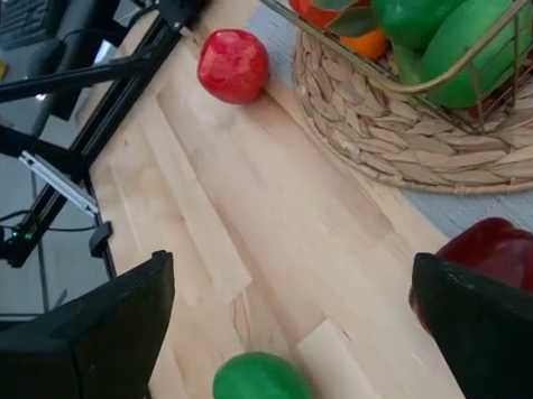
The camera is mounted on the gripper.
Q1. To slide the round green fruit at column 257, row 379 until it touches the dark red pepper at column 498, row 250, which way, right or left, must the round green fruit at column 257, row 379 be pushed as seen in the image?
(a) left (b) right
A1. b

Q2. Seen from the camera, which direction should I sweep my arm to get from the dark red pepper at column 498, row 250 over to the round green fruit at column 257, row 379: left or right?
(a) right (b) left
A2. b

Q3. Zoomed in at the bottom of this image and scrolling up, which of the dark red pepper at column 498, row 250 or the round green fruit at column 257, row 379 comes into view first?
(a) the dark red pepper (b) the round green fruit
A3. b

